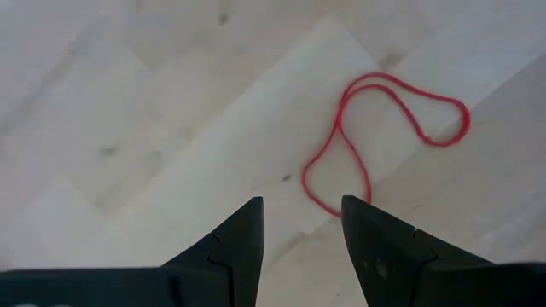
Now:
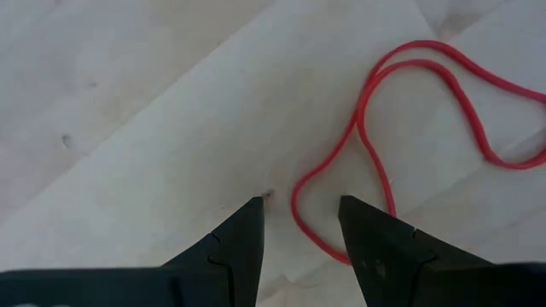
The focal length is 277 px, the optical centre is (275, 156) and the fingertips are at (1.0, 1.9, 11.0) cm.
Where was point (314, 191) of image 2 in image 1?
[316, 173]
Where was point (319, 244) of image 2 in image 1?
[325, 208]
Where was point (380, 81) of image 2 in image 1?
[349, 99]
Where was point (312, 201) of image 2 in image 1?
[316, 180]
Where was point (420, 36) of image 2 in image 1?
[371, 70]
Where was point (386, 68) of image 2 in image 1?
[352, 91]
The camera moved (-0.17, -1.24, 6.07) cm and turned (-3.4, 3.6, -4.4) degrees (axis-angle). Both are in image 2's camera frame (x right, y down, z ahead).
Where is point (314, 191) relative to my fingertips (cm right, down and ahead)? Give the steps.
In image 1: (316, 173)
Lens distortion: small
Without the rotation = (316, 173) rotated by (3.4, -3.6, 4.4) degrees = (298, 159)
Parallax in y = 159 - 191 = -32 px
Pixels from centre = 159 - 156 = 3 px
Depth = (focal length × move down - pixels from centre × move ahead) / parallax = (277 × (-1.24) - 3 × 6.07) / (-32) = (-343.48 - 18.21) / (-32) = -361.69 / (-32) = 11.3 cm
Right of the camera = (x - centre x) × depth / focal length = (314 - 275) × 11.3 / 277 = 1.6 cm
Down from the camera = (y - centre y) × depth / focal length = (191 - 156) × 11.3 / 277 = 1.4 cm
Offset = (right, down, depth) - fingertips = (1.6, 1.4, 11.3) - (1.0, 1.9, 11.0) = (0.6, -0.5, 0.3) cm
If I closed now, would that point be between the fingertips? yes
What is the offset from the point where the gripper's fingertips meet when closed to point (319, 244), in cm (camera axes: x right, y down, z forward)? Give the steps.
In image 1: (325, 208)
Lens distortion: small
Without the rotation = (325, 208) rotated by (3.4, -3.6, 4.4) degrees = (303, 194)
Parallax in y = 194 - 244 = -50 px
Pixels from centre = 194 - 156 = 38 px
Depth = (focal length × move down - pixels from centre × move ahead) / parallax = (277 × (-1.24) - 38 × 6.07) / (-50) = (-343.48 - 230.66) / (-50) = -574.14 / (-50) = 11.5 cm
Right of the camera = (x - centre x) × depth / focal length = (319 - 275) × 11.5 / 277 = 1.8 cm
Down from the camera = (y - centre y) × depth / focal length = (244 - 156) × 11.5 / 277 = 3.7 cm
Offset = (right, down, depth) - fingertips = (1.8, 3.7, 11.5) - (1.0, 1.9, 11.0) = (0.8, 1.8, 0.5) cm
If I closed now, would that point be between the fingertips? no
